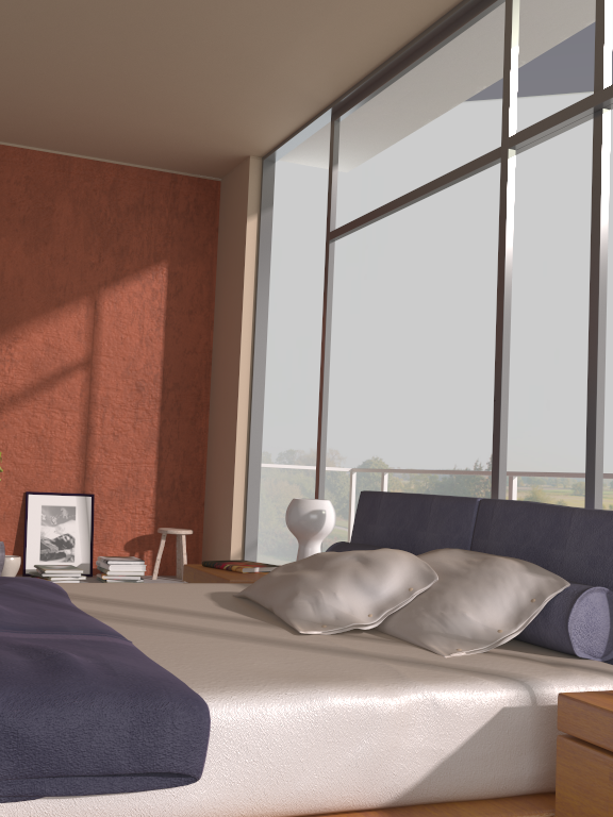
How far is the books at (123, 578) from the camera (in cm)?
612.6
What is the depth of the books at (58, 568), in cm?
600.5
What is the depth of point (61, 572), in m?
5.986
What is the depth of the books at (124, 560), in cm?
613.4
